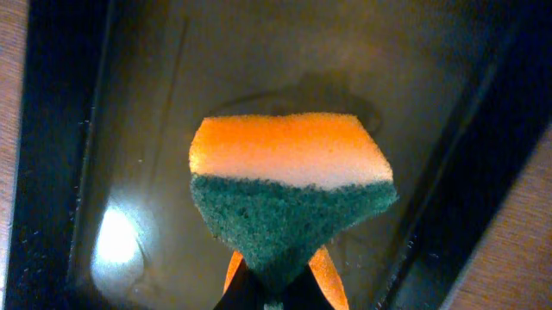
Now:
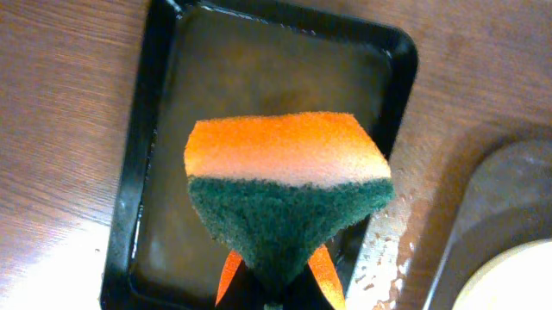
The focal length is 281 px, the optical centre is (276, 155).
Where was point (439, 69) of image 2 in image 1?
out of view
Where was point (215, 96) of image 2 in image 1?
[202, 24]
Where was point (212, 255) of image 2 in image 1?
[189, 277]
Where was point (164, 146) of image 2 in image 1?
[120, 106]
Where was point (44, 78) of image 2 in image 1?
out of view
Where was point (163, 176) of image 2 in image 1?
[119, 153]
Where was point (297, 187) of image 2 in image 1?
moved
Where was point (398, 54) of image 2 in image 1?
out of view
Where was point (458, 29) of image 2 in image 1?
out of view
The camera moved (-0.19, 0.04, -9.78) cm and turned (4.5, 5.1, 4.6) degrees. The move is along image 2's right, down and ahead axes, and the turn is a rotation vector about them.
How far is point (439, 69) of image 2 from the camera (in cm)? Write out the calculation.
In image 1: out of view, so can't triangulate
Estimated depth: about 22.6 cm
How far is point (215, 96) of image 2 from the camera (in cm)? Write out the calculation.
In image 1: (202, 24)
Lens distortion: small
With the camera's turn undone = (202, 24) rotated by (-4.5, -5.1, -4.6) degrees = (168, 54)
Shift in x = 168 - 215 = -47 px
Pixels from centre = 168 - 276 = -108 px
Depth = (focal length * move right - pixels from centre * move ahead) / shift = (281 * (-0.19) - (-108) * (-9.78)) / (-47) = (-53.39 - 1056.24) / (-47) = -1109.63 / (-47) = 23.6 cm
